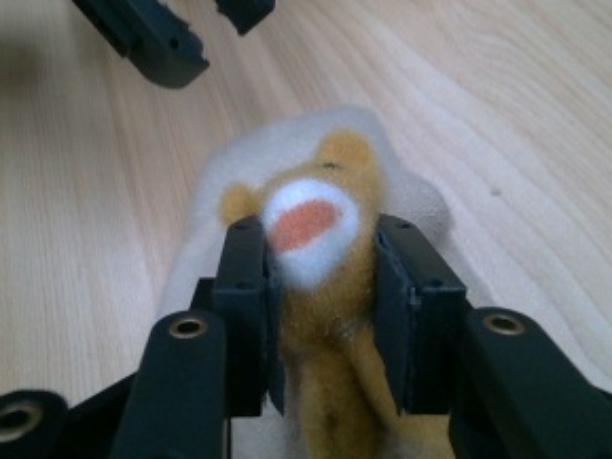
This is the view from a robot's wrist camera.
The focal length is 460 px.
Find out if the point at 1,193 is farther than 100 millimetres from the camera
Yes
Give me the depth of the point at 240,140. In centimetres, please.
21.4 centimetres
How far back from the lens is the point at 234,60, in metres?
0.246 metres
